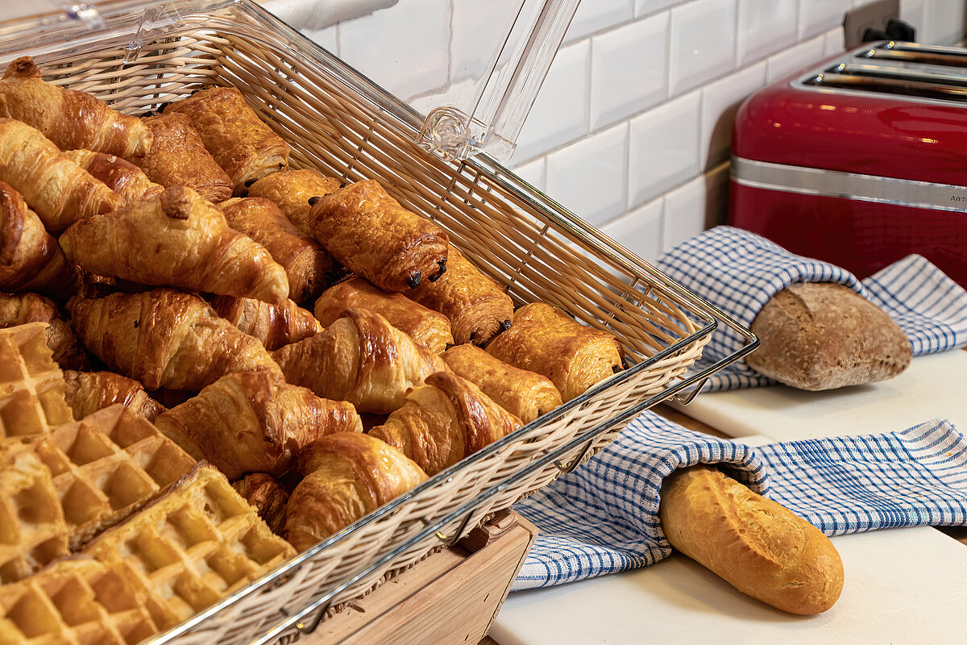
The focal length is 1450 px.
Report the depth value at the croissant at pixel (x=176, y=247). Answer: approximately 0.791m
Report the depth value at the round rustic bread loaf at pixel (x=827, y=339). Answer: approximately 1.302m
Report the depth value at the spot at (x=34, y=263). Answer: approximately 0.806m
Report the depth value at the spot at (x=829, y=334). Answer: approximately 1.304m
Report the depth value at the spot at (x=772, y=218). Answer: approximately 1.602m
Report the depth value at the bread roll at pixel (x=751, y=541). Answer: approximately 1.041m
